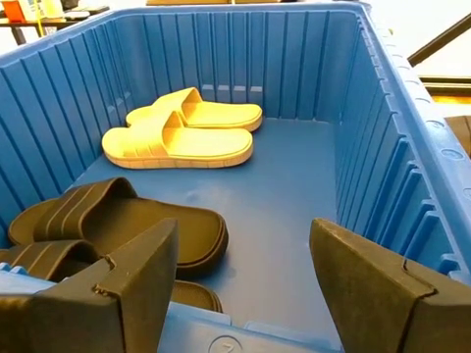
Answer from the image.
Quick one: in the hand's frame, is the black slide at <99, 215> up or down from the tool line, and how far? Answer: down: 4.2 inches
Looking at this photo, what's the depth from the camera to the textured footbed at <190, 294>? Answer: 11.5 inches
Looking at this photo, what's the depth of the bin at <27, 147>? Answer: 15.4 inches
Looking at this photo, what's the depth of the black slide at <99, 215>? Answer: 14.2 inches
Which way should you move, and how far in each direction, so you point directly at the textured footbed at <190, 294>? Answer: left: 1.3 inches and down: 5.7 inches
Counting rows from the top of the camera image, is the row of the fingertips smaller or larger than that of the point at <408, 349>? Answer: smaller
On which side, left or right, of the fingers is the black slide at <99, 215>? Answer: left
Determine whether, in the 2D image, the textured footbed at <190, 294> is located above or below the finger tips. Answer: below
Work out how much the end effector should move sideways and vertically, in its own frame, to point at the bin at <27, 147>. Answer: left: 9.6 inches and down: 1.6 inches
